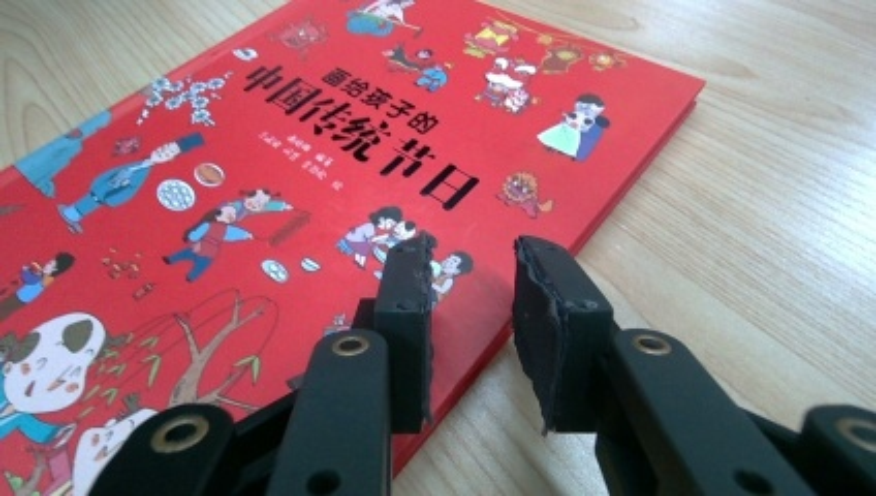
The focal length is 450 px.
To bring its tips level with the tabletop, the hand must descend 0.015 metres.
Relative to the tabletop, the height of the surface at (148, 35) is 0.000 metres.
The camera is 0.114 metres above the tabletop.
